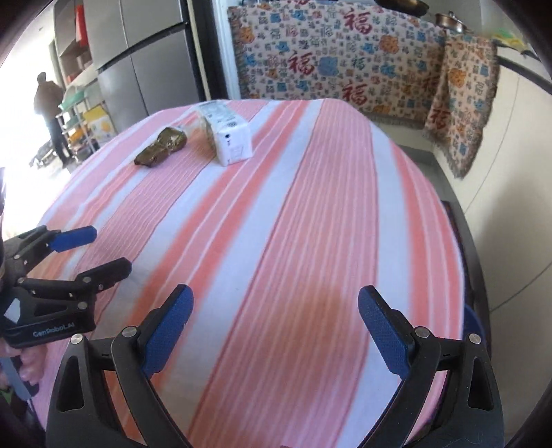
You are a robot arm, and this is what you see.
Input: Find out if the spot at pixel [178, 56] is farther than 330 millimetres from the camera
Output: yes
Input: Which is the more faraway one, the spot at pixel [226, 275] or the spot at pixel [308, 344]?
Output: The spot at pixel [226, 275] is deeper.
Input: the depth at the spot at pixel [109, 242]? (in millimetres) A rough figure will do.
Output: 171 millimetres or so.
Input: I'd like the distance from the camera to the spot at pixel [428, 291]. (in millimetres) A rough figure will do.
Output: It's 116 millimetres away.
Input: Work out how far the spot at pixel [252, 401] is from the camera's viewpoint. (in millimetres) A rough figure will do.
Output: Its depth is about 89 millimetres.
Input: The spot at pixel [201, 196] — depth? (in millimetres) A rough figure will do.
Output: About 200 millimetres from the camera.
